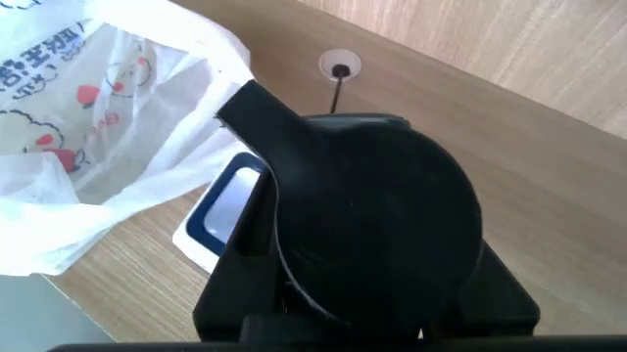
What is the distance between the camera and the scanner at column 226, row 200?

0.282 m

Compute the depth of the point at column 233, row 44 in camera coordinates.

0.342 m

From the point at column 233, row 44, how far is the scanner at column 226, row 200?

0.174 m

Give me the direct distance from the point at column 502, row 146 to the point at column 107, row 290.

0.458 m

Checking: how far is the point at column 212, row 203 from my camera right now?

0.283 m

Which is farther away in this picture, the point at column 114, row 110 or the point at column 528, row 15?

The point at column 114, row 110

